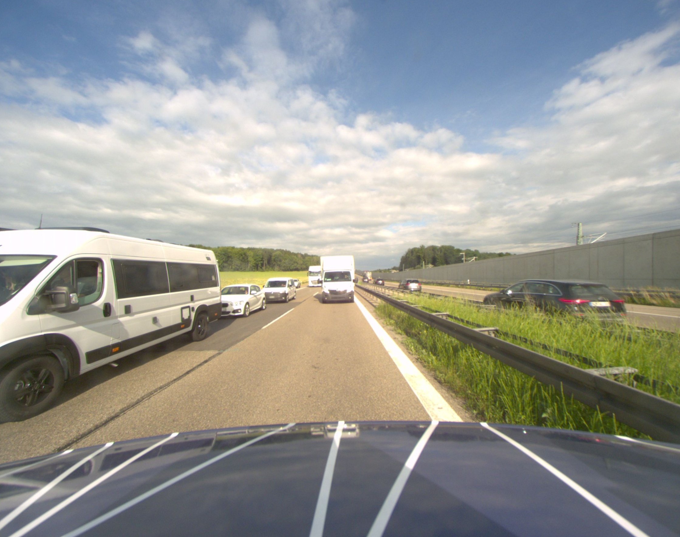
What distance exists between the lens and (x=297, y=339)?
7744 millimetres

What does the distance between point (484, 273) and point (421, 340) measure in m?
46.8

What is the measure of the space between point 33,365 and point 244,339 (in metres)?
4.82

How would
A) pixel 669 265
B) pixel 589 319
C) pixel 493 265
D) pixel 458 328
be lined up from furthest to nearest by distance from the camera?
pixel 493 265 > pixel 669 265 > pixel 458 328 > pixel 589 319

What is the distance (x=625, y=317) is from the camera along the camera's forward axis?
13.9 feet

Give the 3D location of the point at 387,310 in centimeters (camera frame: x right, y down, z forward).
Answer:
(204, 180, 1176)

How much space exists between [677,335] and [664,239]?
2753 cm

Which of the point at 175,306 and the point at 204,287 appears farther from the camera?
the point at 204,287

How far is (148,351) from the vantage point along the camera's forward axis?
5274 mm

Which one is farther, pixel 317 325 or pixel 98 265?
pixel 317 325

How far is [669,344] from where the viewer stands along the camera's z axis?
10.1 ft

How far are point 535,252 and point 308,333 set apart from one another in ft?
124

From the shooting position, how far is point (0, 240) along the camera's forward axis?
449cm

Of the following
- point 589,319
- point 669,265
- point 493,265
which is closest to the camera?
point 589,319

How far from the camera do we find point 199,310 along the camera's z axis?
23.5ft

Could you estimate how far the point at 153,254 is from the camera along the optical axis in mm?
5746

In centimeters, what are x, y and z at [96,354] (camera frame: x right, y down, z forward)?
(-365, 130, 412)

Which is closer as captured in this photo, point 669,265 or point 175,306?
point 175,306

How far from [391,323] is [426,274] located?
68.5 m

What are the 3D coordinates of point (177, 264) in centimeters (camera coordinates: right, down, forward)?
(-378, -9, 651)

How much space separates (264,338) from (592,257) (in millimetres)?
33463

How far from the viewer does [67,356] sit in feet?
12.2

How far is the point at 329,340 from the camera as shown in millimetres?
7491
